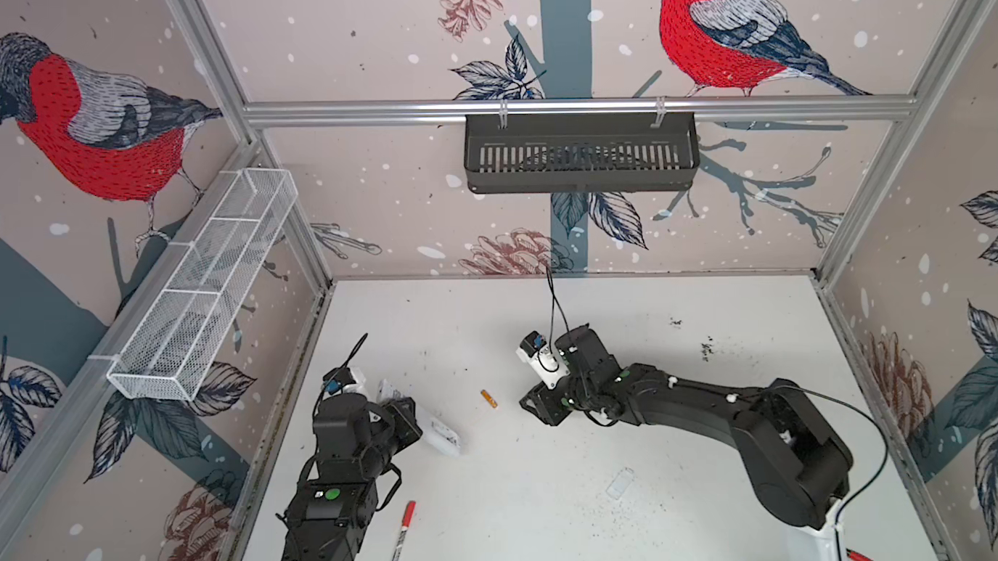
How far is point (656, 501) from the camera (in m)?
0.898
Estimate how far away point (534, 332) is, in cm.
87.5
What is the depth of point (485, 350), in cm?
117.0
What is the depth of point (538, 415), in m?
0.894
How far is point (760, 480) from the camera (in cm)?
55.1
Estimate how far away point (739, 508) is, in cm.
88.2
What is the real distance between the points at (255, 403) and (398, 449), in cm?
45.6
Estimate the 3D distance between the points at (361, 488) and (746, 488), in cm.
42.9
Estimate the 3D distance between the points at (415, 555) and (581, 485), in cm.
29.4
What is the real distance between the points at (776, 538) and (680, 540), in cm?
15.8
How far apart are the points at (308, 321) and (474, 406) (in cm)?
50.6
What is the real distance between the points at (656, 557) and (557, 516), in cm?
17.0
